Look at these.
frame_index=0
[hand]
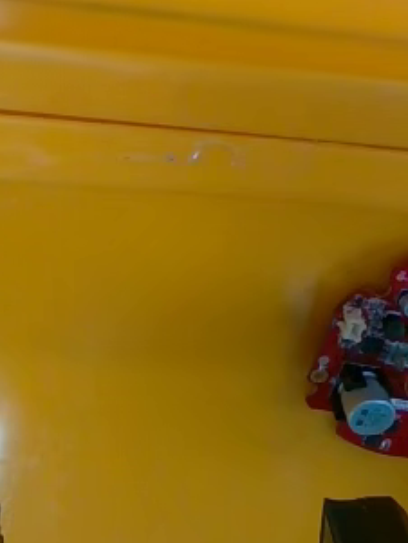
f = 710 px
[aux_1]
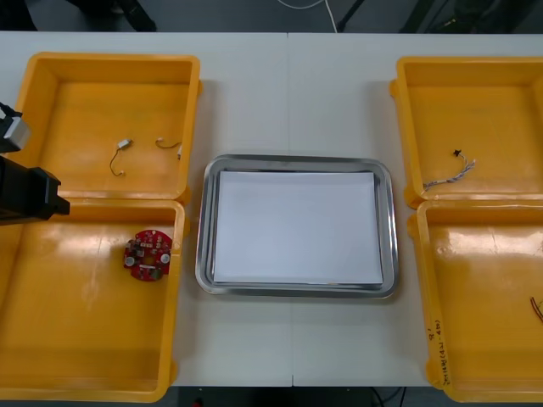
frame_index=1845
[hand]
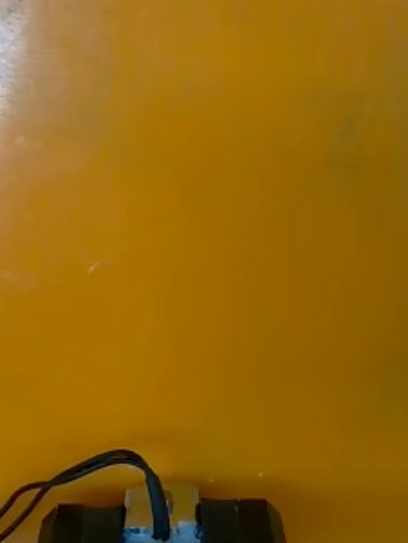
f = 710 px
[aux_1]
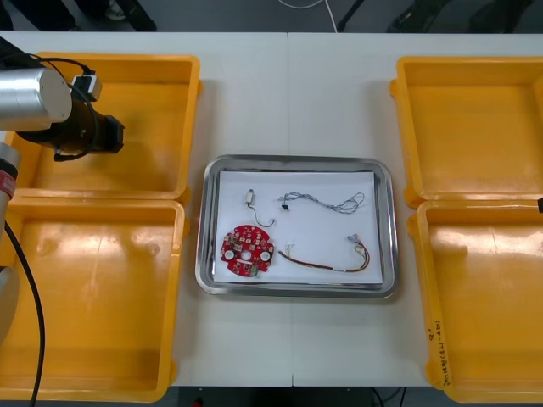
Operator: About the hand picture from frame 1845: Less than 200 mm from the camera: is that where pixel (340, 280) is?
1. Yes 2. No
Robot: 1
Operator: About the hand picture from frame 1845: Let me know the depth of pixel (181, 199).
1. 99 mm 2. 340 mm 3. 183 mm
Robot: 1
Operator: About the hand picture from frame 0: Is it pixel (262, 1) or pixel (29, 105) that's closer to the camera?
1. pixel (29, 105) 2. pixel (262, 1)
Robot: 1
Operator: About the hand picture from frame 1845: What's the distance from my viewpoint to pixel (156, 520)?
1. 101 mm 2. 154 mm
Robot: 1
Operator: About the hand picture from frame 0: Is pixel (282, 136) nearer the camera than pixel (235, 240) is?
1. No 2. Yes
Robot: 2
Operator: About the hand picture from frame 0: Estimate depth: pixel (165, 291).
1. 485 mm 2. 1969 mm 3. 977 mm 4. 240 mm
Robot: 4
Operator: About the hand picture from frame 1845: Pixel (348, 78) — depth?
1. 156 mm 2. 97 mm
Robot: 2
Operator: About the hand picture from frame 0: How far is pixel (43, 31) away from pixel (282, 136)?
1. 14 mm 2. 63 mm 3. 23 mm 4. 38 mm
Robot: 2
